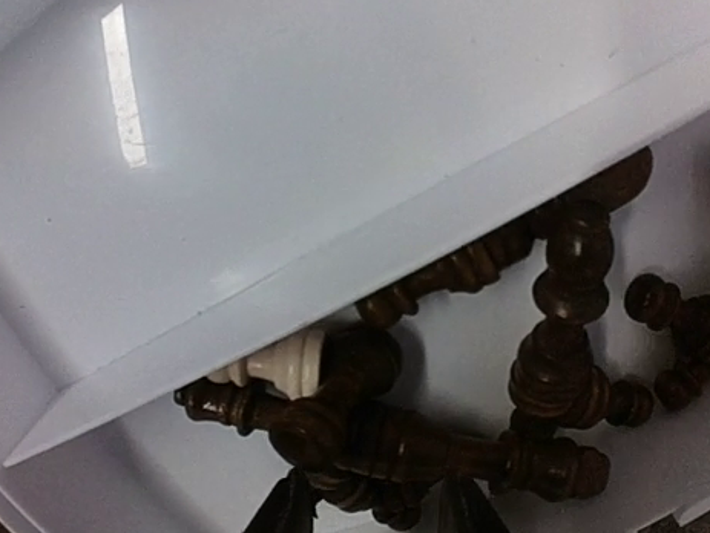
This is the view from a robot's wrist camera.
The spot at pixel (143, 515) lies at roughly 13.0 centimeters from the camera.
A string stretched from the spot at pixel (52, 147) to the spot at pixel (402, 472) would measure 10.5 centimeters.
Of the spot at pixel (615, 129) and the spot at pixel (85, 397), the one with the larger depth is the spot at pixel (85, 397).
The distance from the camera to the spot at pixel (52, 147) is 10.4 centimeters.
